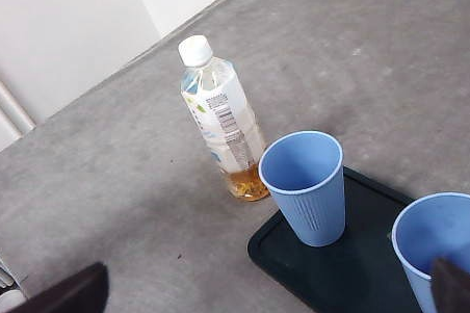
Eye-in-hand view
Question: how wide would u say the pale bottle is
Answer: 2.4 in

Question: depth from camera for the pale bottle
Answer: 19.1 in

